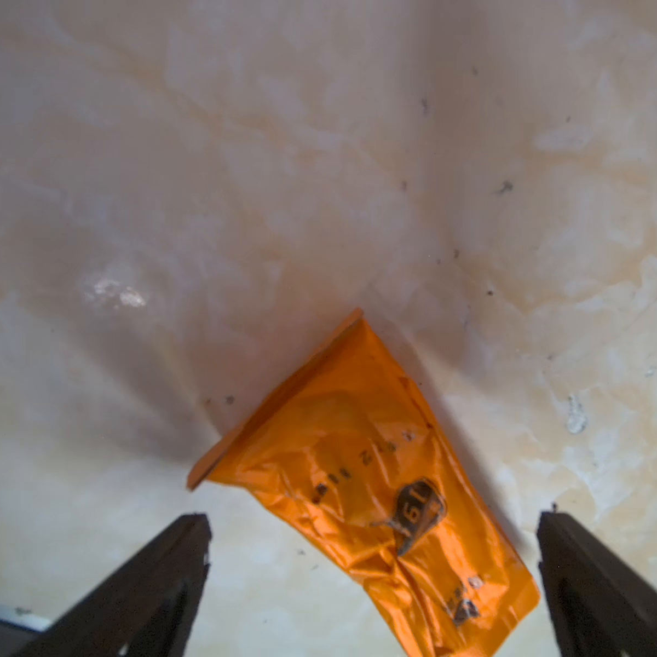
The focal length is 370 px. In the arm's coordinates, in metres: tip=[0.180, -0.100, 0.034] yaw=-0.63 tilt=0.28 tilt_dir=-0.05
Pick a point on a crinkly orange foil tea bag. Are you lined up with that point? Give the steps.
Crinkly orange foil tea bag: pixel (368, 499)
Where the gripper would land: (362, 503)
Error right in the picture: about 0.002 m
Error up in the picture: about 0.001 m
Picture right, in the arm's axes = (cos(yaw), sin(yaw)) = (cos(-0.63), sin(-0.63)) = (0.808, -0.589)
Picture up, in the arm's axes = (-sin(yaw), cos(yaw)) = (0.589, 0.808)
Move = error right * picture right + error up * picture up = 0.002 * (0.808, -0.589) + 0.001 * (0.589, 0.808) = (0.002, 0.000) m
New position = tip + move = (0.180, -0.100) + (0.002, 0.000) = (0.182, -0.100) m
Length of the move = sqrt(0.002^2 + 0.000^2) = 0.002 m
Lined up (within 0.02 m)? 0.002 < 0.02, so yes
